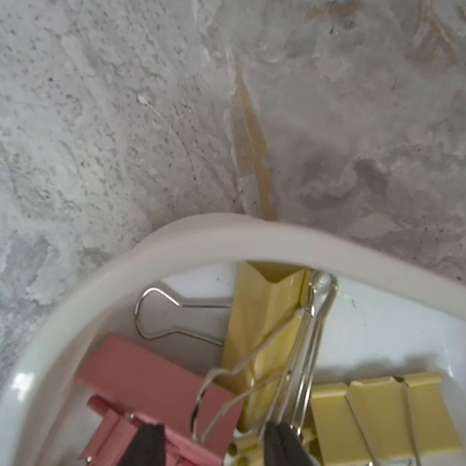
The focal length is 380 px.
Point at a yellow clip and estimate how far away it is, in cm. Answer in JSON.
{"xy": [379, 399], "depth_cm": 13.6}
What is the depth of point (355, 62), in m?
0.12
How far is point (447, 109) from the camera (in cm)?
12.6
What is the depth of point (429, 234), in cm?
13.6
